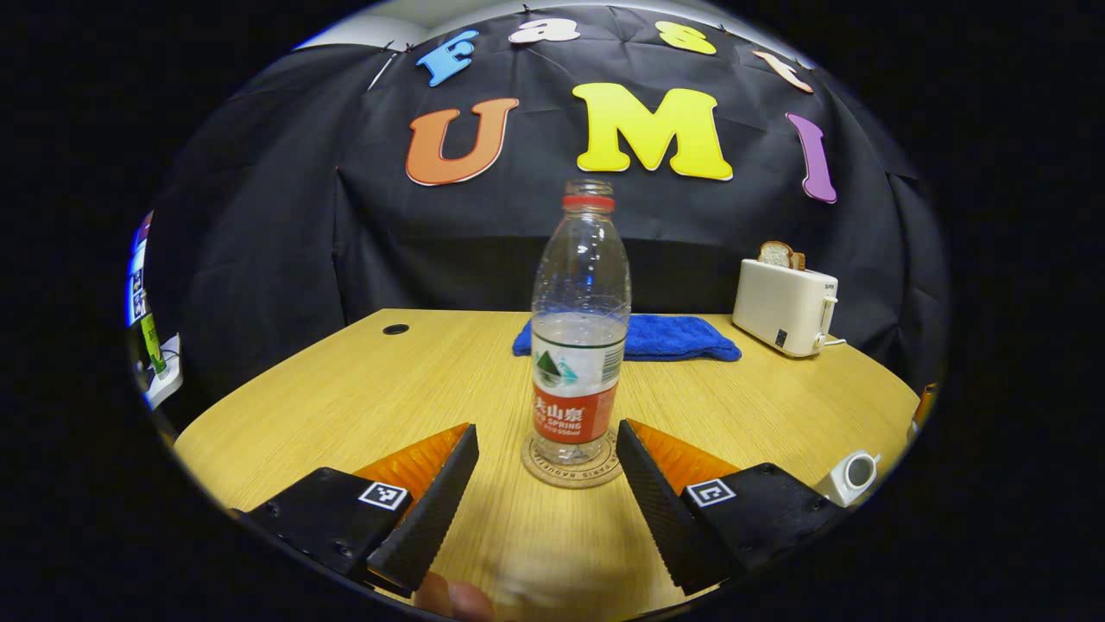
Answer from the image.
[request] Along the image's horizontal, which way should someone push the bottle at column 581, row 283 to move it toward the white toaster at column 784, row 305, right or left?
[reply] right
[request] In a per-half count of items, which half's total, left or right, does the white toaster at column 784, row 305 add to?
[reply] right
